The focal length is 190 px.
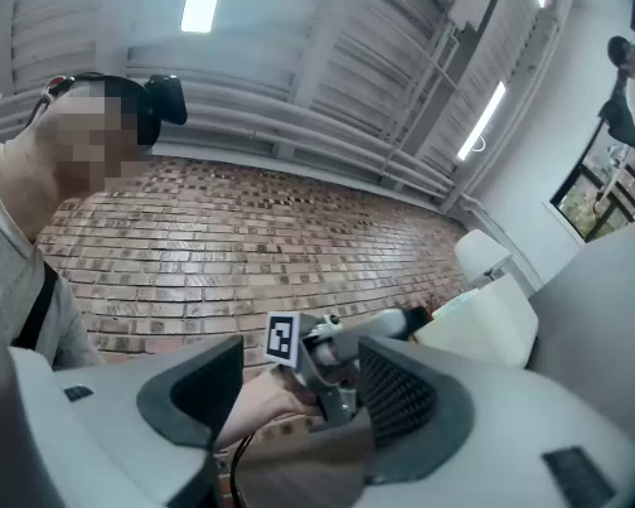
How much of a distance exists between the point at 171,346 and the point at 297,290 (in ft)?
1.612

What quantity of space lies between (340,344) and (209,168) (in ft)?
4.422

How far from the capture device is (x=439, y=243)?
1875 mm

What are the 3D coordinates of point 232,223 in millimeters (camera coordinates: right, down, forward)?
(-409, -146, 854)

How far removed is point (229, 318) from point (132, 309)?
0.323 meters

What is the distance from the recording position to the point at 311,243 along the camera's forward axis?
39.40 inches

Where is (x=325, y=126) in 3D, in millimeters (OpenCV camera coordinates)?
(91, -1125, 1495)

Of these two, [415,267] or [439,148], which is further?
[439,148]

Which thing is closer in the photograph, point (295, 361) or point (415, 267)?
point (295, 361)

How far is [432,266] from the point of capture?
1.448m

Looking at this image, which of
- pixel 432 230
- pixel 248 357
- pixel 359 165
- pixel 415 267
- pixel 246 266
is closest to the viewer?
pixel 248 357

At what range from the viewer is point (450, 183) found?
2.570 meters

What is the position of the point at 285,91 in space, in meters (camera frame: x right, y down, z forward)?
(-0.257, -1.451, 1.360)

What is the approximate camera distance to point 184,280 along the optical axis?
576 millimetres

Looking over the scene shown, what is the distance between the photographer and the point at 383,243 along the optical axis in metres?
1.332

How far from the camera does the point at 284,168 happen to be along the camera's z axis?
1.497 m

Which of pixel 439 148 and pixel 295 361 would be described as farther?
pixel 439 148

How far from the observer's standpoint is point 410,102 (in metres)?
1.654

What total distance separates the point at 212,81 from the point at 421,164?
2.390 m

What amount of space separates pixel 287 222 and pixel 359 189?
115.8 cm

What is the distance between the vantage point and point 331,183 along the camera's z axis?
169.1cm

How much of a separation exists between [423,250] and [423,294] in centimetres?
58.1

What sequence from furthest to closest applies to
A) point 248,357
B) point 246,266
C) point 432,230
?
point 432,230 > point 246,266 > point 248,357
